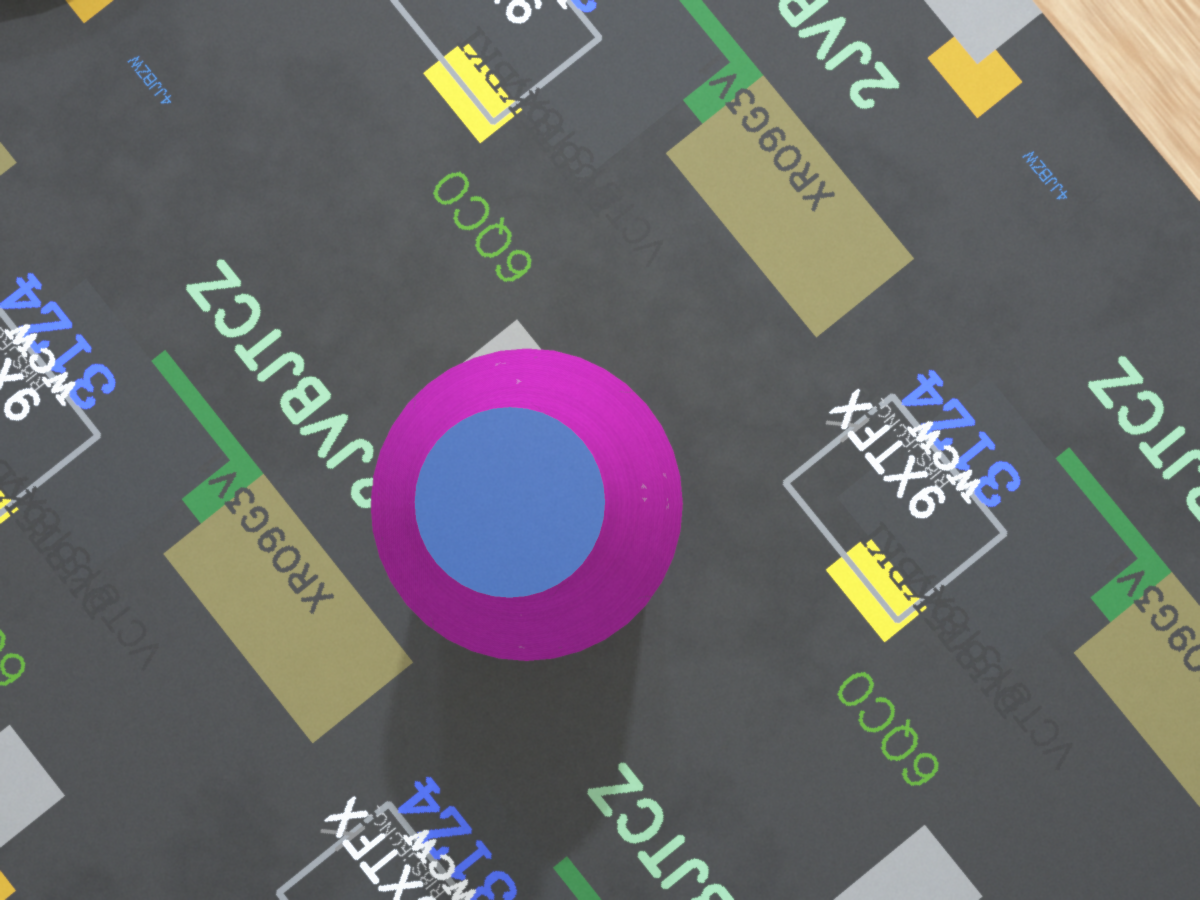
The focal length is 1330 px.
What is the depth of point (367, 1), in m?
0.373
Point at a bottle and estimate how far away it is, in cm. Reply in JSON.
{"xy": [526, 504], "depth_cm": 21.0}
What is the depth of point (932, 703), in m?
0.364
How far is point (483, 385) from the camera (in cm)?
24.6
